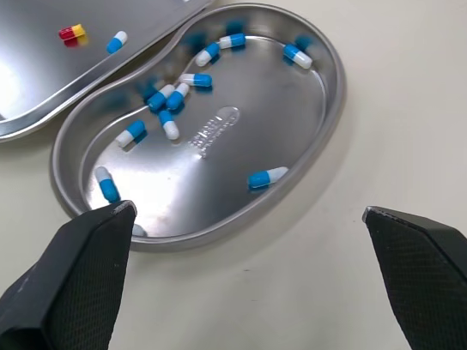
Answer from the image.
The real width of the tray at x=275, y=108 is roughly fifteen centimetres.
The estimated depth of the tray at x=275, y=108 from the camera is twenty-one centimetres.
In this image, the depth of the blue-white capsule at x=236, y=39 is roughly twenty-two centimetres.
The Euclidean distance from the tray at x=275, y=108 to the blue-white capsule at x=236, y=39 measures six centimetres.
